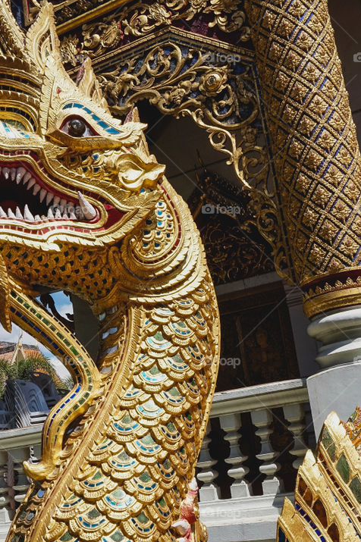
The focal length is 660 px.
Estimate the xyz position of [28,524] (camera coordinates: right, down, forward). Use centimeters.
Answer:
(-27, 44, 112)

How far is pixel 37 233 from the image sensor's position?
3.99 feet

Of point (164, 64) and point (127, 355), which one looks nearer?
point (127, 355)

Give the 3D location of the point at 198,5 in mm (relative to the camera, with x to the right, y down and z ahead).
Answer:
(100, -1505, 3878)

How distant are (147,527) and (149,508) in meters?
0.03

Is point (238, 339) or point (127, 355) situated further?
point (238, 339)

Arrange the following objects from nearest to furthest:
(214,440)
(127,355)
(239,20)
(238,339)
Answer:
(127,355)
(239,20)
(214,440)
(238,339)

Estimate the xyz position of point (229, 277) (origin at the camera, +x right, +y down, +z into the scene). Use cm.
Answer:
(49, 7, 670)

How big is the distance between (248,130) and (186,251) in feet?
7.92

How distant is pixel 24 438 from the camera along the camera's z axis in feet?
12.6

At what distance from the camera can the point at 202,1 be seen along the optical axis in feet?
12.7

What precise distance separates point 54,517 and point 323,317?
229cm

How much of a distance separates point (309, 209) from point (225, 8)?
4.36ft

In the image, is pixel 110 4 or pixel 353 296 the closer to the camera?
pixel 353 296

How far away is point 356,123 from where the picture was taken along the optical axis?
6207 millimetres

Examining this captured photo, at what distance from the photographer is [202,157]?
22.4 feet

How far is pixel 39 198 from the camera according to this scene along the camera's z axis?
131 centimetres

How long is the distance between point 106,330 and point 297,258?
209cm

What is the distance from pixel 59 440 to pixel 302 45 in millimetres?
2809

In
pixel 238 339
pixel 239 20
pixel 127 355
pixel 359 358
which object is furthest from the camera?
pixel 238 339

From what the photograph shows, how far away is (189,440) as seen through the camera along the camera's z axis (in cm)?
126

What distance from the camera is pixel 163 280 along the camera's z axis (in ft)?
4.35

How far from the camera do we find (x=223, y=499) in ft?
11.8
